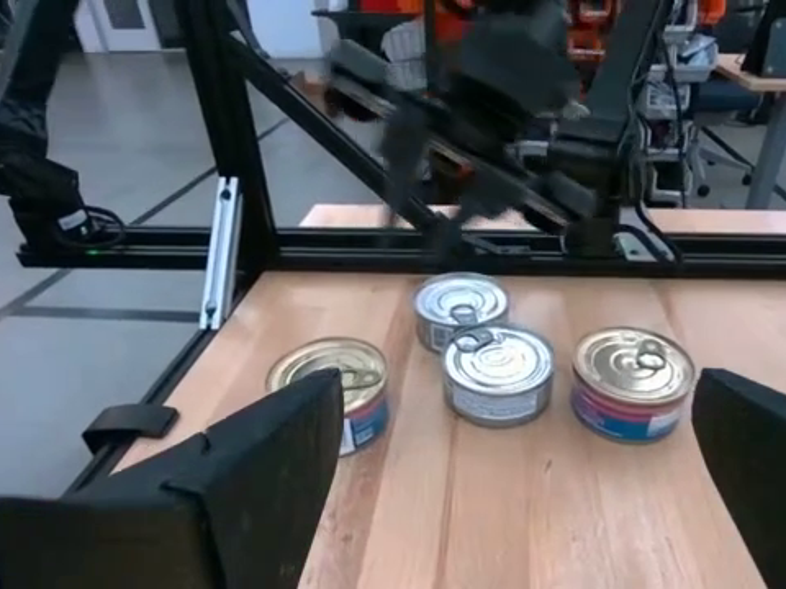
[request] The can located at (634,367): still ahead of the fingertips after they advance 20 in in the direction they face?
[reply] no
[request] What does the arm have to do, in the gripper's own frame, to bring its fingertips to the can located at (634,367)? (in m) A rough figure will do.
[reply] right by 0.11 m, then down by 0.13 m, then forward by 0.24 m
